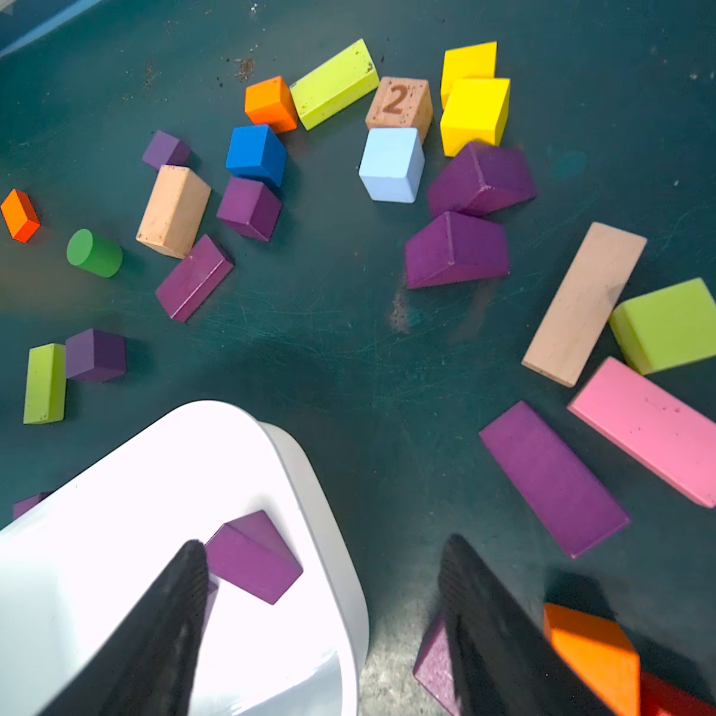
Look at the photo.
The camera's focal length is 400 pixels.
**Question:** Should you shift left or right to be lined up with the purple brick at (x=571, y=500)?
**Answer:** right

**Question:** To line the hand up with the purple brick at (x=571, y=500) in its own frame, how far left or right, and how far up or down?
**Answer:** right: 4.4 inches, down: 2.0 inches

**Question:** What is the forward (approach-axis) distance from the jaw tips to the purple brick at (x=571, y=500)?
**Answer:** roughly 2.7 inches

